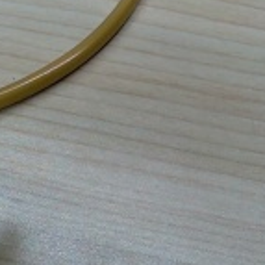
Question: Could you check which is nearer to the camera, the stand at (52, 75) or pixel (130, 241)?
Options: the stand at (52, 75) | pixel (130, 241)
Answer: pixel (130, 241)

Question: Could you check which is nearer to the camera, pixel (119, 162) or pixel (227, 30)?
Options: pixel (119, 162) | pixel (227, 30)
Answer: pixel (119, 162)

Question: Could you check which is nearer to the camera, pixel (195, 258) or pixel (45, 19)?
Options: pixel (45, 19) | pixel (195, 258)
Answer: pixel (195, 258)

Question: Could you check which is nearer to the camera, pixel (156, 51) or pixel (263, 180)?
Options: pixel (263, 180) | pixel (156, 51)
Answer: pixel (263, 180)

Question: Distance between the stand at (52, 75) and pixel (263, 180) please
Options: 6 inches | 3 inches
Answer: 3 inches

